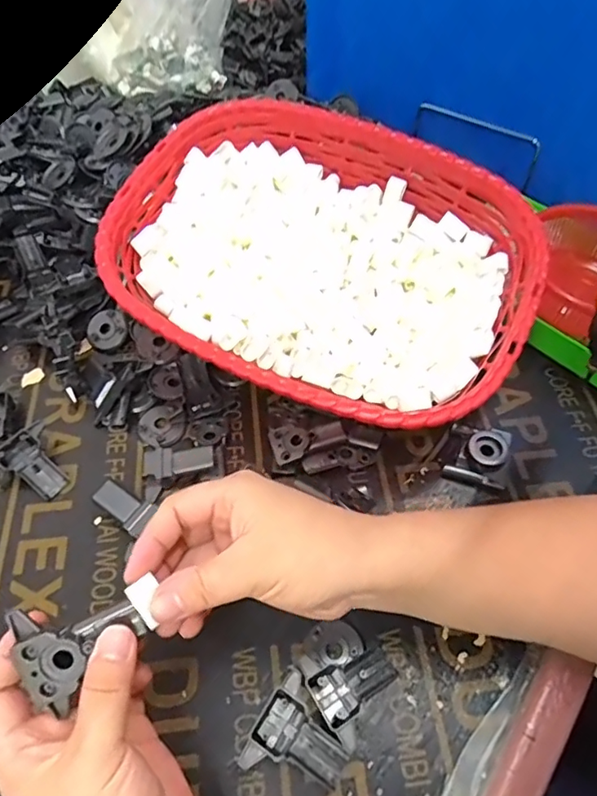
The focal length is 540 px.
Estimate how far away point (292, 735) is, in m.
0.32
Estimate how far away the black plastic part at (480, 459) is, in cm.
44.5
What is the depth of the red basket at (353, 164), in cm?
47.6
